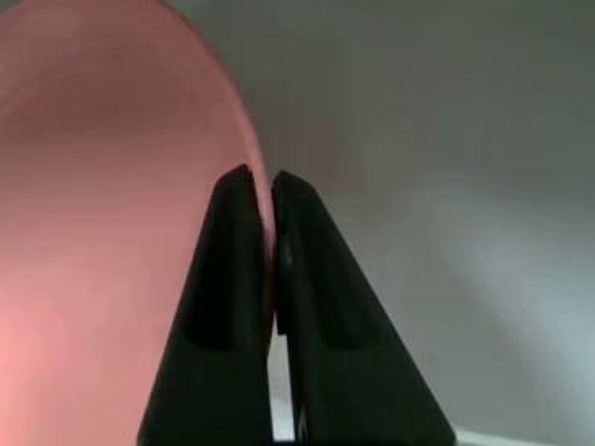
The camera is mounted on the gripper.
- Depth reading at point 120,387?
- Around 141 millimeters.
- Range to point 17,286?
- Around 159 millimeters.
- distance camera point 499,200
- Around 179 millimeters.
- How much more distant from the viewpoint is point 526,95 than point 97,286?
- Around 43 millimeters.
- Tell me the distance between point 451,156 and point 120,387.
- Around 129 millimeters.
- How far into the scene is point 43,233, counting from the camera?
- Around 159 millimeters.
- What's the z-distance of point 451,156 from the camera?
- Around 189 millimeters.
